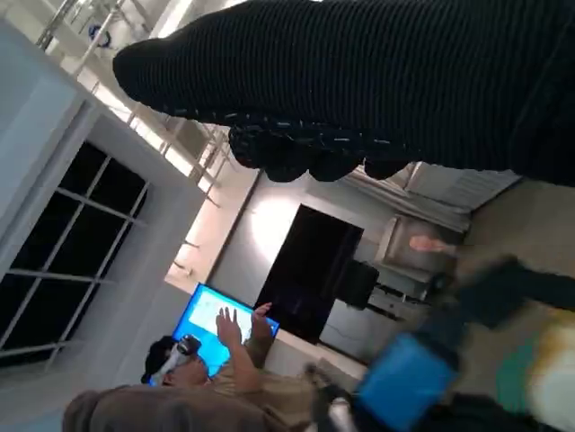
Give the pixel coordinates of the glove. <387, 82>
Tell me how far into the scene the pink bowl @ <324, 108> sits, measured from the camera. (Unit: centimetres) No pink bowl in view, so I can't say.
